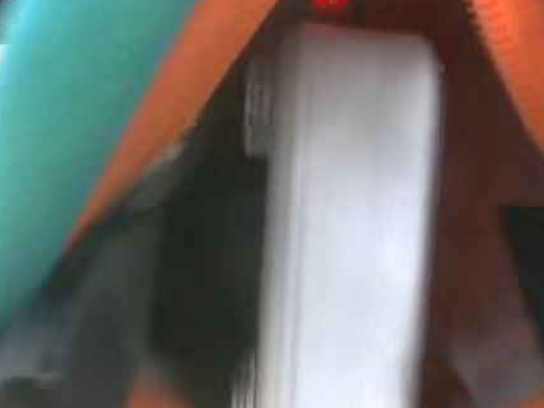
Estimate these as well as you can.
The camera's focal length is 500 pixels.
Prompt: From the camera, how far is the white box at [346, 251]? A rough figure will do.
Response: approximately 88 millimetres

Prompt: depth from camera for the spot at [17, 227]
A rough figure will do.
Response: approximately 62 millimetres

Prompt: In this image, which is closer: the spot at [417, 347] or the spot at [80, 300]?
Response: the spot at [80, 300]

